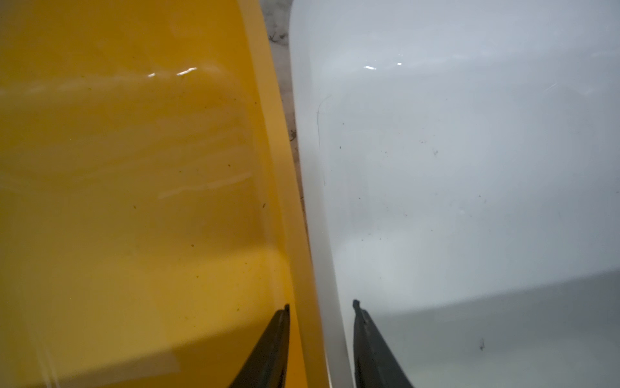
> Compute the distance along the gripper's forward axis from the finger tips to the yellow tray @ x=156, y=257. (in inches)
1.6 in
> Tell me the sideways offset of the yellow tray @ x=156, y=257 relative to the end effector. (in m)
0.099 m left
